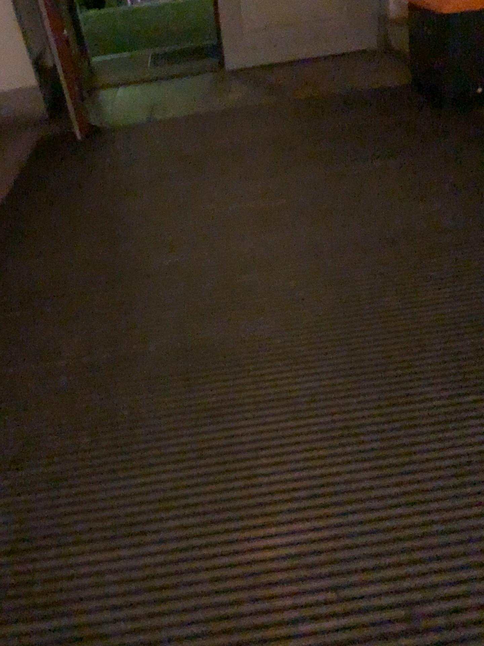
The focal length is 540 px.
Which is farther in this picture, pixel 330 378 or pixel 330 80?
pixel 330 80

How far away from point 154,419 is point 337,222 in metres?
1.48

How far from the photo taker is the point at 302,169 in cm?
336

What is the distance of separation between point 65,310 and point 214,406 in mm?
949

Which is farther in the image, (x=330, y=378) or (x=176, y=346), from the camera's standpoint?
(x=176, y=346)

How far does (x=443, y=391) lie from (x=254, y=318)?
79 centimetres

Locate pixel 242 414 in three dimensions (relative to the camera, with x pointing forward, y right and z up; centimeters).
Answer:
(181, 0, -33)

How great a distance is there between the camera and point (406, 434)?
1.66 metres

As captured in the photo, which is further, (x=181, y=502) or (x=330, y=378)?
(x=330, y=378)

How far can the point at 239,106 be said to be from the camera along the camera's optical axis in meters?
4.56

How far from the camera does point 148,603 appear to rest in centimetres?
134

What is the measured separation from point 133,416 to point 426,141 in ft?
8.84

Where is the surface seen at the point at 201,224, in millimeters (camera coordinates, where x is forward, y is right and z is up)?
(2918, -212, 493)

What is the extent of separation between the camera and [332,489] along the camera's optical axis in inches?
60.4

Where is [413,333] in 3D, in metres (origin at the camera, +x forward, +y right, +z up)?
(2.02, 0.64, -0.06)

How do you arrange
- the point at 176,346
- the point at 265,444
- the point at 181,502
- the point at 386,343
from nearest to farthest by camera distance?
1. the point at 181,502
2. the point at 265,444
3. the point at 386,343
4. the point at 176,346

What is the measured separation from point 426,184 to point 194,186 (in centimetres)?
136

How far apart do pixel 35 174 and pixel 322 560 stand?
3439mm

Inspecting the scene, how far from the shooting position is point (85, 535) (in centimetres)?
151

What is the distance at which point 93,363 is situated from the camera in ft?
6.88

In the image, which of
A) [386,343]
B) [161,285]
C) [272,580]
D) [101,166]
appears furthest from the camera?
[101,166]

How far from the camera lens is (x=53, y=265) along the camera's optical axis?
2.76m

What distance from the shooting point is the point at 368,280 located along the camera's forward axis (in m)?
2.33
